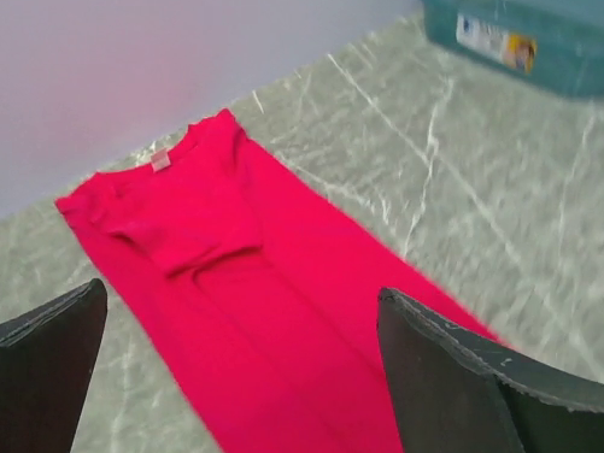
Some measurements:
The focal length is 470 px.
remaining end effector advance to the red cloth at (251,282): 21 centimeters
